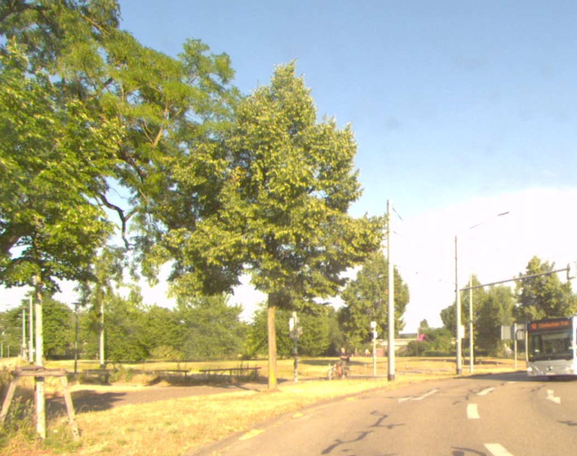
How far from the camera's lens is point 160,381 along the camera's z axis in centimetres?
2471

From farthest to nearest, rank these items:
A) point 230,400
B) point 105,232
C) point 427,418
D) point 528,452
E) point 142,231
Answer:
point 142,231, point 230,400, point 427,418, point 105,232, point 528,452

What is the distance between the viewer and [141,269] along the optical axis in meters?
19.8

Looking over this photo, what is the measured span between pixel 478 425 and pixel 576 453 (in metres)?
3.39

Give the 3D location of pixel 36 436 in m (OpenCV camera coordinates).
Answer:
(-3.64, 3.08, 7.91)

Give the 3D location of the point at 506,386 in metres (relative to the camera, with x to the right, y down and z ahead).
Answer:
(9.64, 6.81, 20.31)

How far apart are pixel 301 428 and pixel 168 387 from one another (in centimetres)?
1430

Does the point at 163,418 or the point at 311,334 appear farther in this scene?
the point at 311,334

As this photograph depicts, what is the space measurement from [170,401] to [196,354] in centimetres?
4709

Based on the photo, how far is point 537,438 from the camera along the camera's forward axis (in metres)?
7.84

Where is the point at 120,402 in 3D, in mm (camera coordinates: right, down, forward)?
(-5305, 5620, 16995)

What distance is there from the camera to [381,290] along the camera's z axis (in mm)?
39261

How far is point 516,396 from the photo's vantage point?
15.5 metres

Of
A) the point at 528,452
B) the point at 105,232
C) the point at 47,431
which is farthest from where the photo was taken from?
the point at 105,232

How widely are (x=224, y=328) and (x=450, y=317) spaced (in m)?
28.0

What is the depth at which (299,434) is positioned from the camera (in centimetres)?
969

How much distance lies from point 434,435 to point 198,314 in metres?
56.2

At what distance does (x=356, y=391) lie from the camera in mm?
17775

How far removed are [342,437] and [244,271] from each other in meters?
8.84

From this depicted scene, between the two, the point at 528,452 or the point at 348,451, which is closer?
the point at 528,452

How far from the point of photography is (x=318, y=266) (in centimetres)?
1921

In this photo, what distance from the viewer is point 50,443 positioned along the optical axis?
25.7 feet
